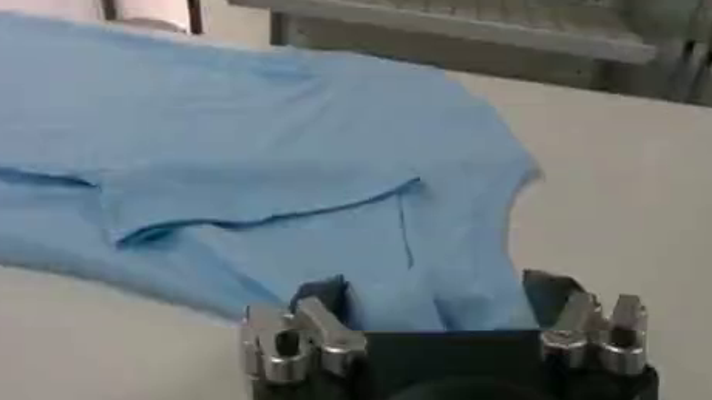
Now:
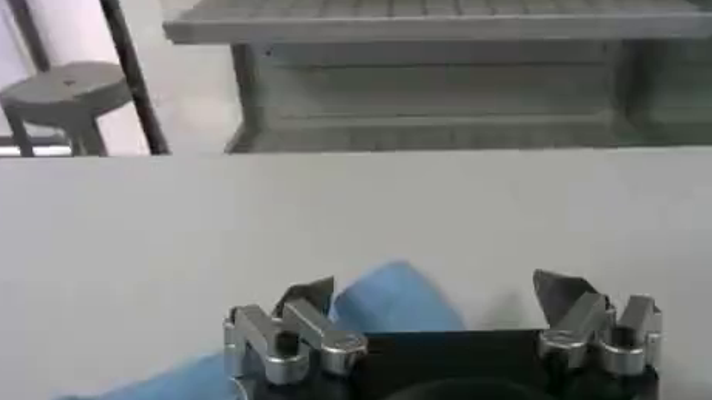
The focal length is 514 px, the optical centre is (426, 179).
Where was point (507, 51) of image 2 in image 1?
[496, 61]
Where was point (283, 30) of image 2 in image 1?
[314, 5]
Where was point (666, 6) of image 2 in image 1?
[615, 36]
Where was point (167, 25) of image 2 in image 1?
out of view
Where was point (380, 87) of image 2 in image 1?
hidden
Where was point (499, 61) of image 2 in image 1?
[488, 67]
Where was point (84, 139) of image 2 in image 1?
hidden
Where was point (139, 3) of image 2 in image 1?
out of view
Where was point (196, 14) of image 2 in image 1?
out of view
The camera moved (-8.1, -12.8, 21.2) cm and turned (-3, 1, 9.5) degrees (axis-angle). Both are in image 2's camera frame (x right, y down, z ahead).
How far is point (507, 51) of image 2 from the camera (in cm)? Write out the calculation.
In image 1: (496, 61)
Lens distortion: small
Without the rotation = (496, 61) rotated by (3, -1, -9.5) degrees = (465, 23)
Shift in x = 465 - 507 = -42 px
Pixels from centre = 465 - 426 = 39 px
Depth = (focal length · move right - pixels from centre · move ahead) / shift = (514 · (-8.1) - 39 · 21.2) / (-42) = (-4163.4 - 826.8) / (-42) = -4990.2 / (-42) = 118.8 cm
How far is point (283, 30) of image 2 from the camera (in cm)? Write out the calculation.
In image 1: (314, 5)
Lens distortion: small
Without the rotation = (314, 5) rotated by (3, -1, -9.5) degrees = (272, -4)
Shift in y = -4 - 30 = -34 px
Pixels from centre = -4 - 179 = -183 px
Depth = (focal length · move down - pixels from centre · move ahead) / shift = (514 · (-12.8) - (-183) · 21.2) / (-34) = (-6579.2 - (-3879.6)) / (-34) = -2699.6 / (-34) = 79.4 cm
